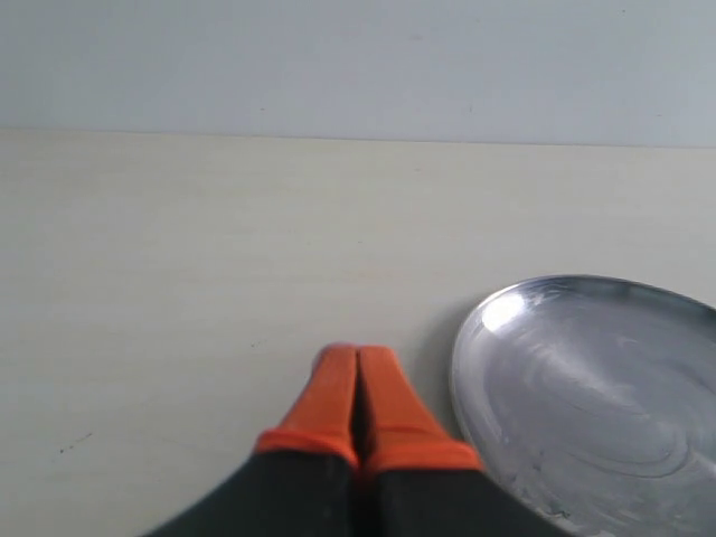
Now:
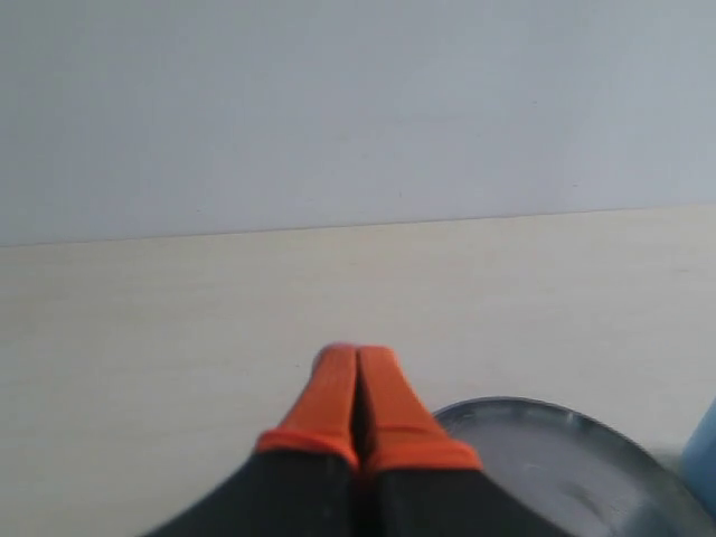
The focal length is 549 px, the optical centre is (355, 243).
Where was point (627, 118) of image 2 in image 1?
out of view
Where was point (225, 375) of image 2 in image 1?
[283, 241]
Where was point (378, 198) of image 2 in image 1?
[447, 110]
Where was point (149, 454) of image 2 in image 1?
[203, 295]
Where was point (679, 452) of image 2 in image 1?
out of view
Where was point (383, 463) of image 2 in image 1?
on the gripper
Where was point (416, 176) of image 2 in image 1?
[490, 87]
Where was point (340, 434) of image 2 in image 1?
on the gripper
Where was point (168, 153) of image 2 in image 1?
[237, 37]
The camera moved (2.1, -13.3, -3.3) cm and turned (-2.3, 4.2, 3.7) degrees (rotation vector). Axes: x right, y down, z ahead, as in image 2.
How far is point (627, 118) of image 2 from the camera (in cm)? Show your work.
Same point in image 1: out of view, so can't triangulate
Depth ≈ 69.4 cm
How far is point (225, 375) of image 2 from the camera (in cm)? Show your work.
Same point in image 1: (283, 241)
Lens distortion: small
Without the rotation = (283, 241) rotated by (2.3, -4.2, -3.7) degrees = (241, 225)
Shift in y = 225 − 375 = -150 px
Pixels from centre = 225 − 243 = -18 px
Depth = (focal length × move down − pixels from centre × move ahead) / shift = (549 × (-13.3) − (-18) × (-3.3)) / (-150) = (-7301.7 − 59.4) / (-150) = -7361.1 / (-150) = 49.1 cm
